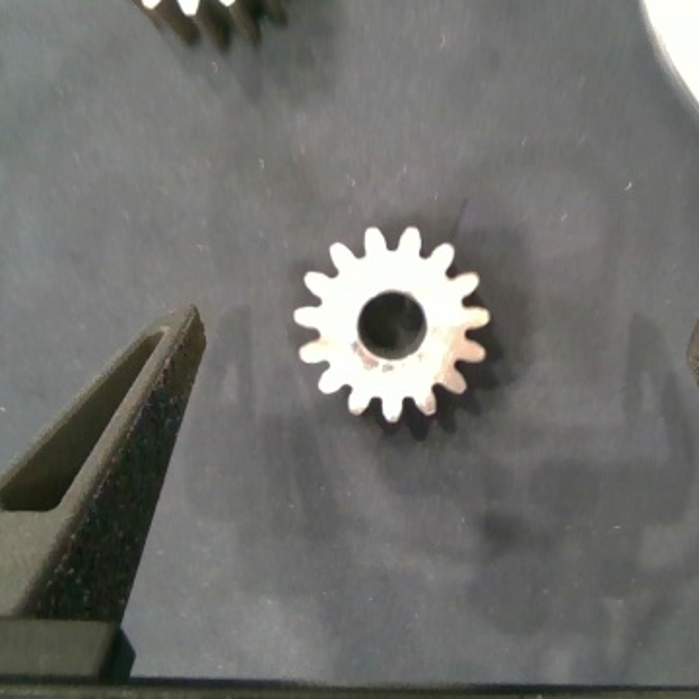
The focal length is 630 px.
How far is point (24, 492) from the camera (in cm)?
8.1
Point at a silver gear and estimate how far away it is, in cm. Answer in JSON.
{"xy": [383, 377], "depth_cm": 13.9}
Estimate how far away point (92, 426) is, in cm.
9.4
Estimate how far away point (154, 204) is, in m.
0.156
